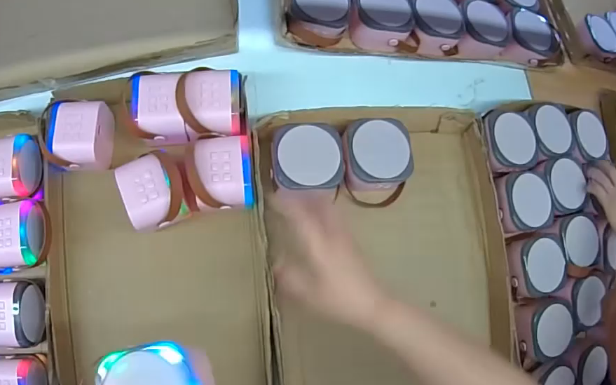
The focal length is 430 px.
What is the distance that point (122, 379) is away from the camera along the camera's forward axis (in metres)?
0.30

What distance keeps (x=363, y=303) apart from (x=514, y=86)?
21.54 inches

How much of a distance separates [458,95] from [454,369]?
0.47 m

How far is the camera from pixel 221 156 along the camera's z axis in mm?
512

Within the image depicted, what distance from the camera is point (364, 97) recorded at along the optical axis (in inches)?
25.86

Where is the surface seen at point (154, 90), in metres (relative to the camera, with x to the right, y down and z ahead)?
(-0.190, -0.135, 0.518)

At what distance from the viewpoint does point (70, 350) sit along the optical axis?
19.84 inches

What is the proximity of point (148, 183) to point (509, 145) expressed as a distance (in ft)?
1.68

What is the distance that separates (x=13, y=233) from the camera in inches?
17.80

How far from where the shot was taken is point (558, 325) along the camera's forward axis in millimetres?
564

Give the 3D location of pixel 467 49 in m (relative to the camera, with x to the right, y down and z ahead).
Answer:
(0.278, -0.250, 0.678)

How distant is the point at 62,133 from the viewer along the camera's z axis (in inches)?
19.25

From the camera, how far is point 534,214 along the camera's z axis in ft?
1.93

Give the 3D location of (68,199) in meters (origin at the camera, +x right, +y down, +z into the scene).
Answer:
(-0.343, 0.001, 0.556)

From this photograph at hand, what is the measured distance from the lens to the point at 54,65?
564 millimetres

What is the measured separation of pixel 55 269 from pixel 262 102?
374mm
